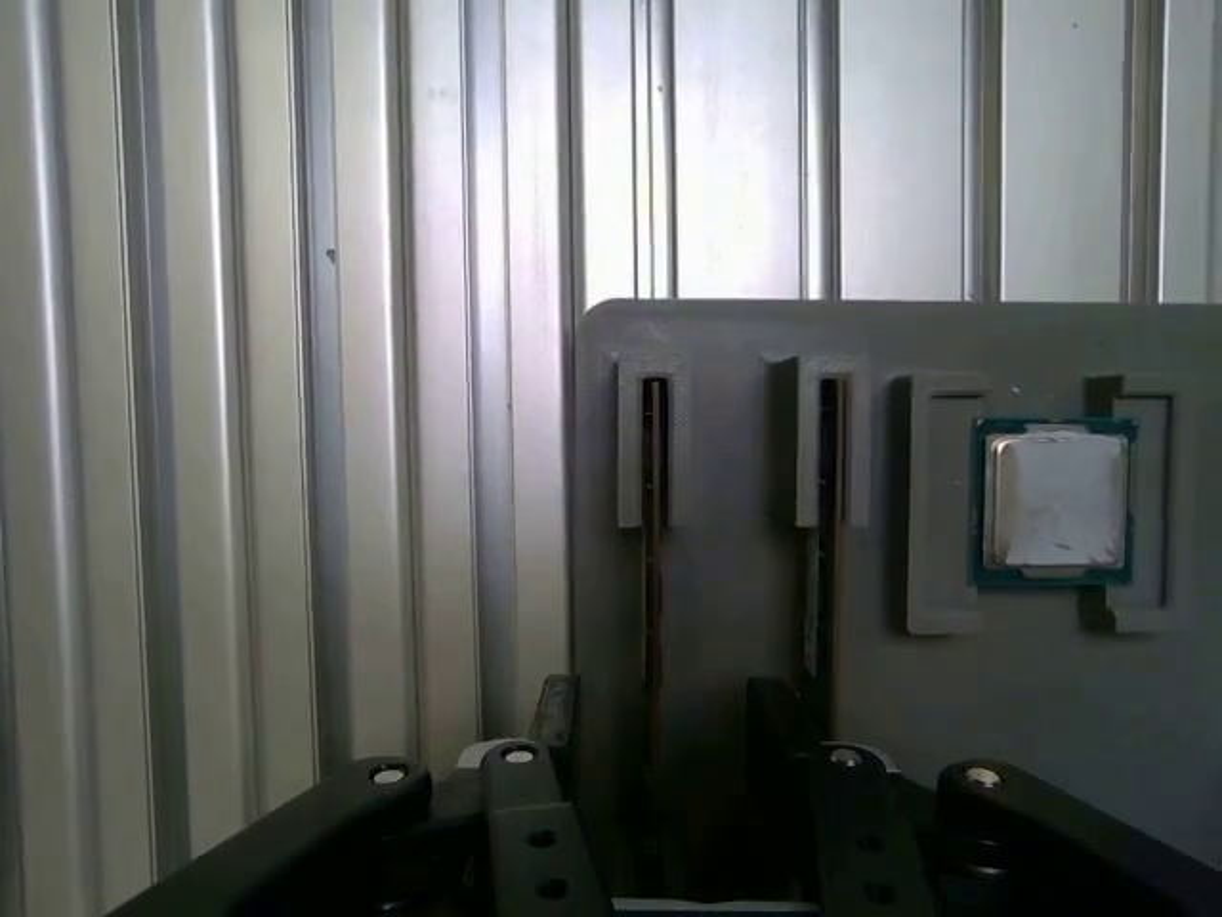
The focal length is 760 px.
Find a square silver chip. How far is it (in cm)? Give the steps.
Position in the image: (1054, 478)
Edge pixels: (1054, 577), (1058, 428)
Size in the image = √((1058 − 1054)² + (577 − 428)²) = 149 px
Physical size ≈ 3.3 cm
Distance = focal length × physical size ÷ size in the image = 760 × 3.3 ÷ 149 = 16.8 cm
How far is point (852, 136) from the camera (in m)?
0.177
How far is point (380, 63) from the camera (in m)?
0.175
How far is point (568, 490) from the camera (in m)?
0.179
